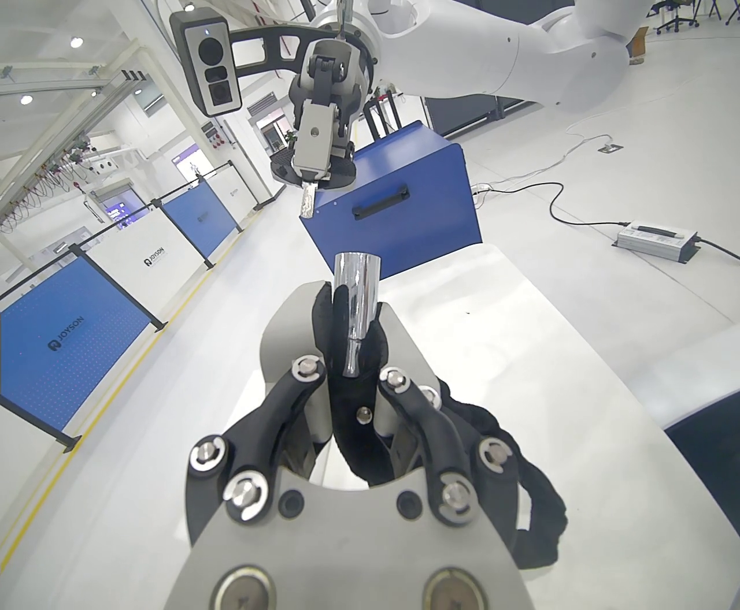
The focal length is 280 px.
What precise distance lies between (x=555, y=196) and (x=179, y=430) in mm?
2813

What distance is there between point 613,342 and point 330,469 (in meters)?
1.10

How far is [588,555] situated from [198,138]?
6390 millimetres

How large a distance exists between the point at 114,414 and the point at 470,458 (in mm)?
3039

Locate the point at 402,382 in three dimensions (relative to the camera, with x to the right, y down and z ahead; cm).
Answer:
(1.5, 2.3, 8.7)

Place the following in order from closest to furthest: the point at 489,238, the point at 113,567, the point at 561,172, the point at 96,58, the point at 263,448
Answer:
the point at 263,448 < the point at 113,567 < the point at 489,238 < the point at 561,172 < the point at 96,58

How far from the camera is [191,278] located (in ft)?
13.45

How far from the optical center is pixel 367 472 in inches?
4.30

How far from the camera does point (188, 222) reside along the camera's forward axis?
4304 mm

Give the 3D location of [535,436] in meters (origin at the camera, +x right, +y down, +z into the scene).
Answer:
(0.207, 0.146, 0.308)

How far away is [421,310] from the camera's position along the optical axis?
1.845 ft

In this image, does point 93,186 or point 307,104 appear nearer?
point 307,104

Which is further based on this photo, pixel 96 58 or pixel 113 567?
pixel 96 58

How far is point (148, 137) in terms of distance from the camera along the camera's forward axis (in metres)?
4.78

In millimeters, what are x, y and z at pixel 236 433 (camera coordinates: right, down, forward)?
(-32, 34, 74)

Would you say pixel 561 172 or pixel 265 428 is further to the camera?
pixel 561 172

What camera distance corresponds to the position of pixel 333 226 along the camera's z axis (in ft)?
2.33

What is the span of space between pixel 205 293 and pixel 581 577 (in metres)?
3.94

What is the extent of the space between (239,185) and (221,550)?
6.95 metres

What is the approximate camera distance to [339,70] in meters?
0.17

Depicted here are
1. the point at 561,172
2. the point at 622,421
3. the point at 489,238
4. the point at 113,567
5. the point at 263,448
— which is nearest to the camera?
the point at 263,448

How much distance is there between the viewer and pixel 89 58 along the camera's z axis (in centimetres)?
348.0

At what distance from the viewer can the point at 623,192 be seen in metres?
1.48
